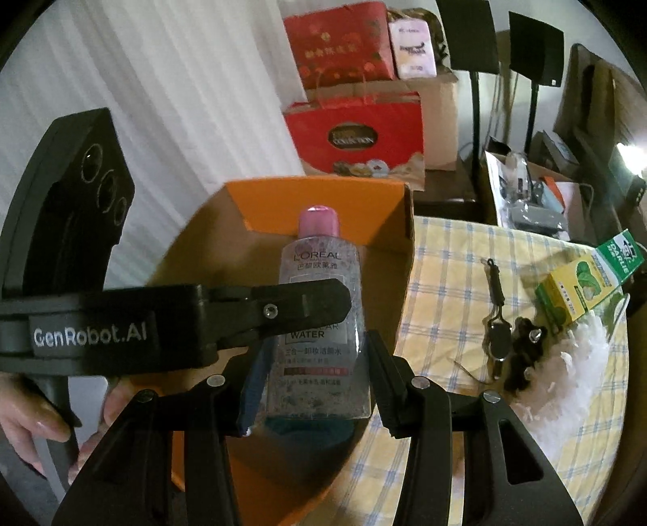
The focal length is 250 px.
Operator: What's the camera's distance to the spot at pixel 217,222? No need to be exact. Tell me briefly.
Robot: Approximately 12 in.
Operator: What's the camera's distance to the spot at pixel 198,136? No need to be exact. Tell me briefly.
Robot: Approximately 11 in.
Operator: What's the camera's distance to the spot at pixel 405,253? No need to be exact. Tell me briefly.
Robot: Approximately 10 in.
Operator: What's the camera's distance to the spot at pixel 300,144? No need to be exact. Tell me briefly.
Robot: Approximately 22 in.
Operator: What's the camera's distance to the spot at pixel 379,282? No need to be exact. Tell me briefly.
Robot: Approximately 10 in.
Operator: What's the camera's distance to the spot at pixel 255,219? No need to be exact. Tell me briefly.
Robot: Approximately 13 in.
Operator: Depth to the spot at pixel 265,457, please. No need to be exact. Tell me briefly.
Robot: 7 in.
